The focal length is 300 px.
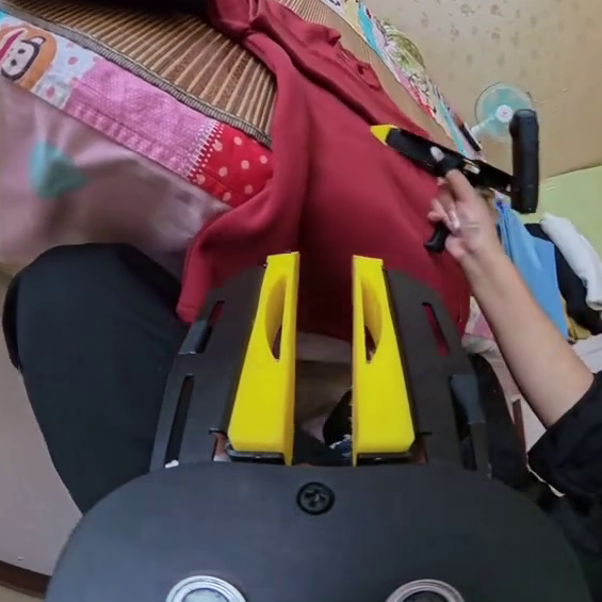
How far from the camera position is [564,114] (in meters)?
1.296

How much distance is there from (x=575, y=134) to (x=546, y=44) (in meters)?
0.816

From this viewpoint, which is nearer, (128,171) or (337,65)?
(128,171)

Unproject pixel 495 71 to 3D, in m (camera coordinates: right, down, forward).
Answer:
(1.165, -1.362, 1.210)

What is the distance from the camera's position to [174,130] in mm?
205

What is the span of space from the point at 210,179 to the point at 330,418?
28.88 inches

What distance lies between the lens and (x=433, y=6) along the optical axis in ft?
3.214

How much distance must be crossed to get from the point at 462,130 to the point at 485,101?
0.788ft

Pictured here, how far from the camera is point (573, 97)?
1162 millimetres

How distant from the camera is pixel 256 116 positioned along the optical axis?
0.847 ft

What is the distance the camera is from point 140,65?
186 mm

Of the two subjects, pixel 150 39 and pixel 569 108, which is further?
pixel 569 108

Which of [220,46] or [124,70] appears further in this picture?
[220,46]

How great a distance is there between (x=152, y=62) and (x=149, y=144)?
0.090 meters

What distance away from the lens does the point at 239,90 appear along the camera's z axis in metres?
0.257

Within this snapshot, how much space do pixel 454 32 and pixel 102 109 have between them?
1.884 m

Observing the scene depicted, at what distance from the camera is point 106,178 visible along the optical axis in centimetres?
20.4

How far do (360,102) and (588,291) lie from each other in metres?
0.796

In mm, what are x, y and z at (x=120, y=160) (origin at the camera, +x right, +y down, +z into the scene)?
(-144, -104, 195)

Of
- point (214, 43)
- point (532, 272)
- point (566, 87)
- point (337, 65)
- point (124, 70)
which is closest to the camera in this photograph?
point (124, 70)

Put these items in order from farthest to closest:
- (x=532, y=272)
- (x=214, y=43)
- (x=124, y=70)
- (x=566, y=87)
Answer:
(x=566, y=87), (x=532, y=272), (x=214, y=43), (x=124, y=70)

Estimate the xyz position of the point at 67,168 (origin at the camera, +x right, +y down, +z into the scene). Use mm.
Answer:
(-194, -99, 187)

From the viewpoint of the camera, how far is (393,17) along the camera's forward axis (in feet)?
3.554
